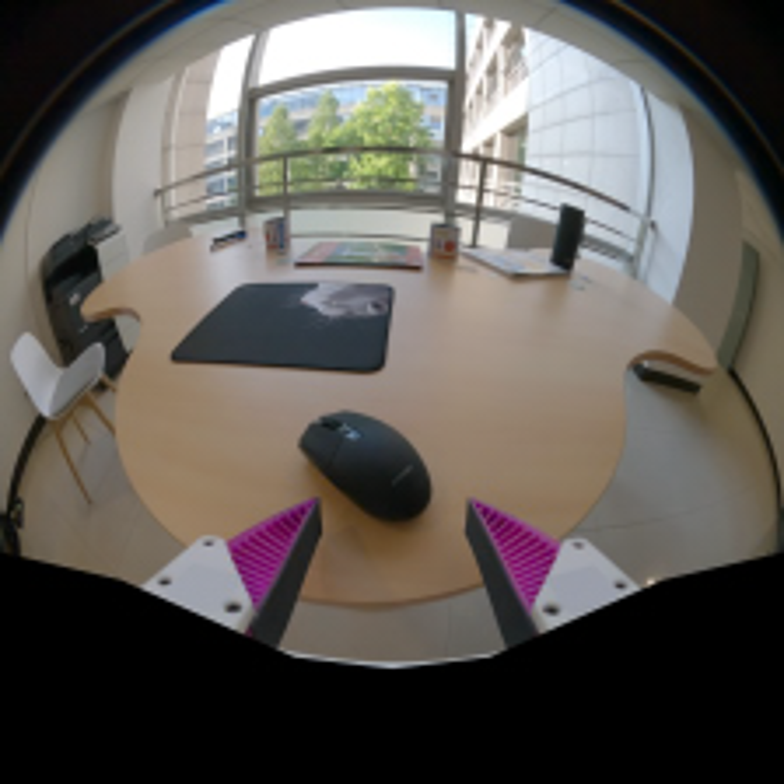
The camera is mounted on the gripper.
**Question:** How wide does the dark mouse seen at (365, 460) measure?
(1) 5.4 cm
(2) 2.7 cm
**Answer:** 1

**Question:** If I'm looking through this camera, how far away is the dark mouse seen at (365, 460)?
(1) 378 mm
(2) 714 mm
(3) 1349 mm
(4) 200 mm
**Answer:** 4

